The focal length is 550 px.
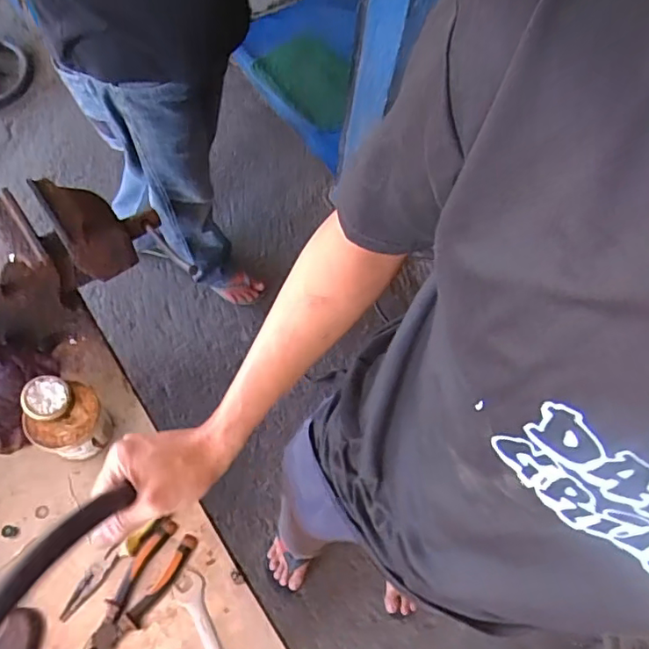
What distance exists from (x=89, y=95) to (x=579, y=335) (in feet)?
3.31

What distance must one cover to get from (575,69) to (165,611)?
0.73 metres

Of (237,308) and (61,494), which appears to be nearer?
(61,494)

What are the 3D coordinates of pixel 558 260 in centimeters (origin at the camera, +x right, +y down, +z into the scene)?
(9.3, -2.6, 22.0)

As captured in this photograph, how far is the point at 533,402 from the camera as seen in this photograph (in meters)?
0.27

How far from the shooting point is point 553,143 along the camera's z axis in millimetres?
201

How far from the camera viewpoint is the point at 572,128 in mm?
195

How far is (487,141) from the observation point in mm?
215

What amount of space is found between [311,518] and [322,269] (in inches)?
14.19

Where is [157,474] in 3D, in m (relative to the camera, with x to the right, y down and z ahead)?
(-0.144, 0.129, 0.470)

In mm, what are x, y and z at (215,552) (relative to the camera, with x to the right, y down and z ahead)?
(-144, 301, 722)

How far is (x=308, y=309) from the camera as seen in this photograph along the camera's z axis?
1.583 feet

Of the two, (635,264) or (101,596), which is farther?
(101,596)

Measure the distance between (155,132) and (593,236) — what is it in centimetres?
98.0

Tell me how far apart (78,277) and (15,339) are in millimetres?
134

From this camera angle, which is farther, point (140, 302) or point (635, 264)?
point (140, 302)

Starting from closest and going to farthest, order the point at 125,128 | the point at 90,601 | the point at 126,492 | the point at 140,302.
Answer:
the point at 126,492
the point at 90,601
the point at 125,128
the point at 140,302

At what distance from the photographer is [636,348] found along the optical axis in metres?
0.22

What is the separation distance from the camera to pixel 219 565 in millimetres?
715

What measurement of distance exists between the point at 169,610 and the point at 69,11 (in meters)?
0.88

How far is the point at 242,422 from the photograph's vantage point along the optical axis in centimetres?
49.3

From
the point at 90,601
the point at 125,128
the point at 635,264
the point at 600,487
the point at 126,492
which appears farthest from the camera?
the point at 125,128

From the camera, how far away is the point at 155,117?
39.15 inches
